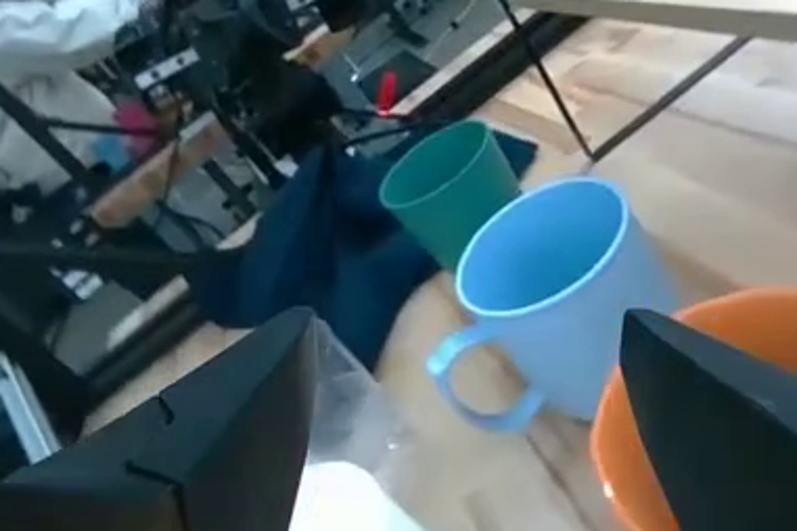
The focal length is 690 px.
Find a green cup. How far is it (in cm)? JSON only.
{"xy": [442, 205], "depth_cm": 38.3}
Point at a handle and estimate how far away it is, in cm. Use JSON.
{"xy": [507, 421], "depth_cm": 32.6}
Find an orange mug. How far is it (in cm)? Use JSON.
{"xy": [783, 325], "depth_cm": 20.4}
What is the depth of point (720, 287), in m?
0.348
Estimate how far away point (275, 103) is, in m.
0.641
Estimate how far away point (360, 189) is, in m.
0.593
